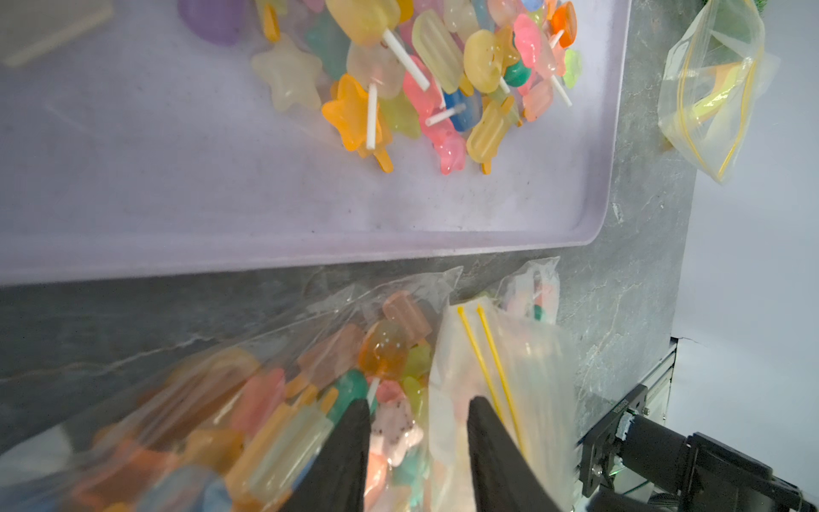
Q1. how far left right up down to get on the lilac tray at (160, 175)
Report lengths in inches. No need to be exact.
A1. It needs 3 inches to the left and 3 inches up.

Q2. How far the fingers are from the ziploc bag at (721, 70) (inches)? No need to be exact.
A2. About 16 inches straight-line.

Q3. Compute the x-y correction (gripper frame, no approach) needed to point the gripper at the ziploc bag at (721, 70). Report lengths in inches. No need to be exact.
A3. The in-plane displacement from the gripper axis to the ziploc bag at (721, 70) amounts to 12 inches to the right and 4 inches up.

